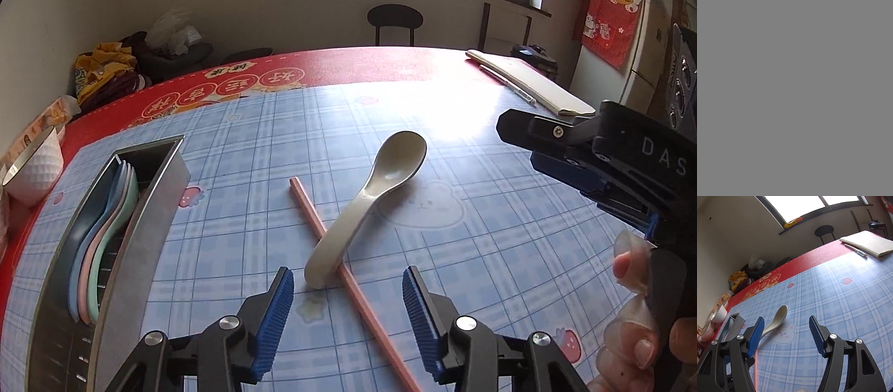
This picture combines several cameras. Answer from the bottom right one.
Guess how far the tray seen at (736, 324) is from the lens. 0.265 meters, roughly.
Guess how far the pen seen at (855, 249) is from the lens. 0.246 meters, roughly.
Guess how far the spoon seen at (778, 318) is from the lens. 0.208 meters, roughly.
